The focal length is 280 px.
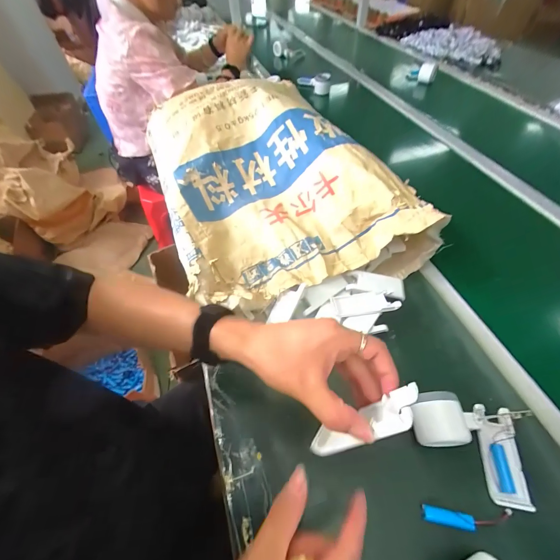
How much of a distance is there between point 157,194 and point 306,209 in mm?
944

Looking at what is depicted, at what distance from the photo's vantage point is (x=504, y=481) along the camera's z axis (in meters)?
0.324

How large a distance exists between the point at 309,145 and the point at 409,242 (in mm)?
273

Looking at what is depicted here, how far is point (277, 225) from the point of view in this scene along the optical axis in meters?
0.534

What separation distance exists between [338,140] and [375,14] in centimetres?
160.2

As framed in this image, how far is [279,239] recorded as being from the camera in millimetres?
527

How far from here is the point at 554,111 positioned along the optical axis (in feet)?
2.879

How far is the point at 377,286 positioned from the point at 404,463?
0.250m

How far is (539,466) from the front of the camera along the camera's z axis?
0.336 m

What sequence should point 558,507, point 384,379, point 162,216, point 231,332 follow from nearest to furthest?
point 384,379 → point 231,332 → point 558,507 → point 162,216

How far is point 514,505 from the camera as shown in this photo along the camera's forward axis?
12.19 inches

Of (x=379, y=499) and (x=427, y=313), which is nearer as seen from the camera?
(x=379, y=499)

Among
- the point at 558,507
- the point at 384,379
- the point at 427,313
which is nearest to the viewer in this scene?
the point at 384,379

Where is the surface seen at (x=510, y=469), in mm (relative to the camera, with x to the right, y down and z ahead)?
(272, 224, 329)

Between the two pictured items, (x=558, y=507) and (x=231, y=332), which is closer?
(x=231, y=332)

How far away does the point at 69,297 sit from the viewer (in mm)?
302

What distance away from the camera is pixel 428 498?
1.061 feet

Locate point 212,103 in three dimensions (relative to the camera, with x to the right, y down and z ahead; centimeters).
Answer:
(-16.2, -42.3, 66.7)

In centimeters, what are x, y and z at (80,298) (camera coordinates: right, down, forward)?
(-22.4, 2.1, 31.3)

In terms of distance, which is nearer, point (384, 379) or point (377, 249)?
point (384, 379)

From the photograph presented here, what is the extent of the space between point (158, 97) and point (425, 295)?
104.9 cm

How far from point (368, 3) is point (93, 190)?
238.0 cm

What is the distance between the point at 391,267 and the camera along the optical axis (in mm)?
528
